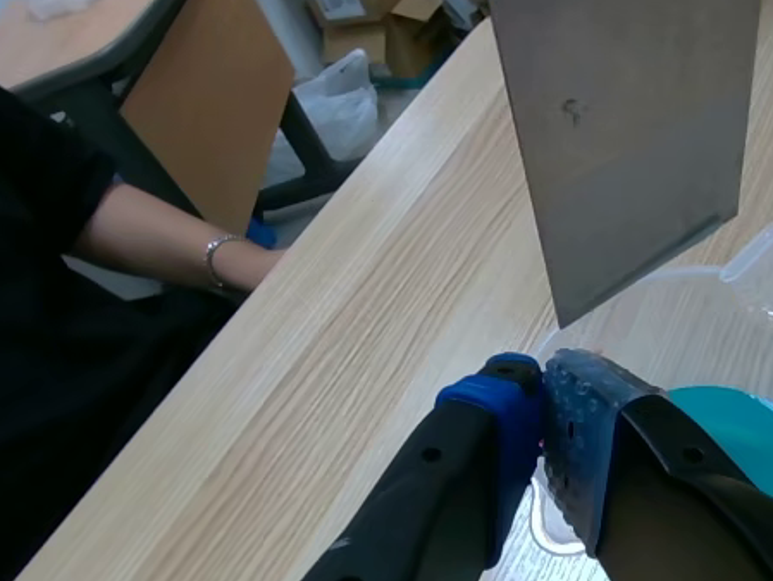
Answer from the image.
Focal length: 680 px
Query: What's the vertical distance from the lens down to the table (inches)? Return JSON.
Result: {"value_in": 9.4}
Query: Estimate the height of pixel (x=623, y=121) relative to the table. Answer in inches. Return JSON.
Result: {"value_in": 7.2}
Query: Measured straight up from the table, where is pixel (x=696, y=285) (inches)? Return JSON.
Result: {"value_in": 3.2}
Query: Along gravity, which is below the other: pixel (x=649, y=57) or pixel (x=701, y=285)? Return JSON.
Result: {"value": "pixel (x=701, y=285)"}
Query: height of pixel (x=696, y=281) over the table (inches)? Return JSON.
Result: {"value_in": 3.3}
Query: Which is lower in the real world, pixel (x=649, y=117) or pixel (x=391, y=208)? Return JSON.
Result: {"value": "pixel (x=391, y=208)"}
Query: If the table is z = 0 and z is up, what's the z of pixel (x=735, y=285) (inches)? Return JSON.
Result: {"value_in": 3.2}
